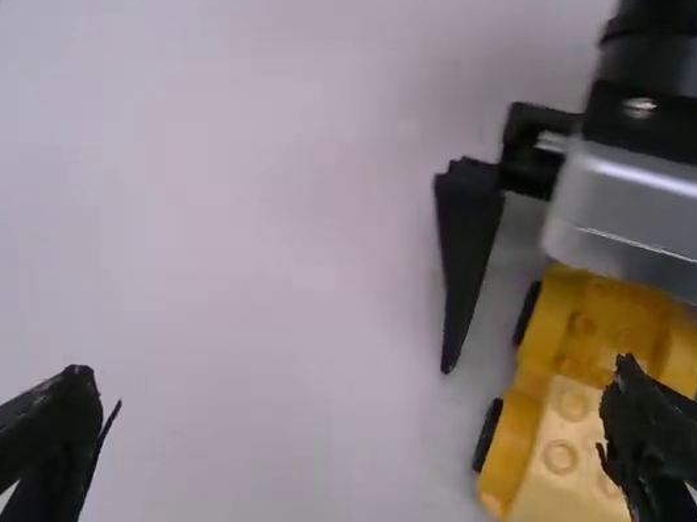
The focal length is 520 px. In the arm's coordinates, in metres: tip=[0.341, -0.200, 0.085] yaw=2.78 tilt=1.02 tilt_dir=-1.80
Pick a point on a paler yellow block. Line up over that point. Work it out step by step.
Paler yellow block: pixel (540, 475)
Spot straight below the gripper: (413, 461)
Gap right in the picture ≈ 0.042 m
Gap up in the picture ≈ -0.009 m
Picture right, in the arm's axes = (cos(yaw), sin(yaw)) = (cos(2.78), sin(2.78)) = (-0.935, 0.354)
Picture up, in the arm's axes = (-sin(yaw), cos(yaw)) = (-0.354, -0.935)
Move = gap right × picture right + gap up × picture up = 0.042 × (-0.935, 0.354) + (-0.009) × (-0.354, -0.935) = (-0.036, 0.023) m
Goal = tip + move = (0.341, -0.200) + (-0.036, 0.023) = (0.305, -0.177) m
Length of the move = √((-0.036)² + 0.023²) = 0.043 m
Lined up before the move (within 0.02 m)? 0.043 ≥ 0.02, so no
